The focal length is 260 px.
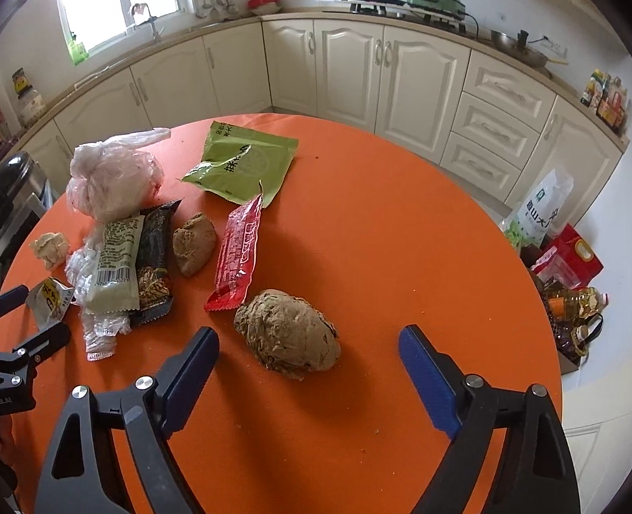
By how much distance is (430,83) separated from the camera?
0.886 meters

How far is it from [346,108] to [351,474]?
1.553 metres

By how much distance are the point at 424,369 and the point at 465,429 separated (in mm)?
35

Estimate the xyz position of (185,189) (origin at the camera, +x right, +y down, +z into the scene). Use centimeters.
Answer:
(-10.5, -5.5, 18.4)

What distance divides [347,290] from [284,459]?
3.58 inches

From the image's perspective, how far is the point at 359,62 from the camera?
101.5 cm

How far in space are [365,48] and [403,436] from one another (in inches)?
54.99

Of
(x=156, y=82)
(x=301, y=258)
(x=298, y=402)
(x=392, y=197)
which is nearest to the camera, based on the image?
(x=298, y=402)

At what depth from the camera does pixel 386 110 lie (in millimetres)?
1154

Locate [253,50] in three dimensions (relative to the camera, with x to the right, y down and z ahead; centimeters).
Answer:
(-37.6, -129.8, 118.6)

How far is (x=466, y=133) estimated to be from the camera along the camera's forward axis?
95.3cm

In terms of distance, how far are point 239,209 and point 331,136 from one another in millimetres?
121

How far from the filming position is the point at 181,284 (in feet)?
0.448

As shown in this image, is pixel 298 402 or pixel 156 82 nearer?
pixel 298 402

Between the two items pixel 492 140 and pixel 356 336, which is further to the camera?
pixel 492 140

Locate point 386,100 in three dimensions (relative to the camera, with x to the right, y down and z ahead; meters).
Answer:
(0.371, -0.805, 1.105)

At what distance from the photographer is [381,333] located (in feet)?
0.394

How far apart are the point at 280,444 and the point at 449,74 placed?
4.192 ft

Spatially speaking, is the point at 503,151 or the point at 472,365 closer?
the point at 472,365

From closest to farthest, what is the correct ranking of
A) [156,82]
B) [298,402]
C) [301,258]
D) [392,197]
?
[298,402], [301,258], [392,197], [156,82]

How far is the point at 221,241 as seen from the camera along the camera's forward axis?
6.03 inches

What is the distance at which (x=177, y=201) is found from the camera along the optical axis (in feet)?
0.523

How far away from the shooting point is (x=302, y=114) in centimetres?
152.4
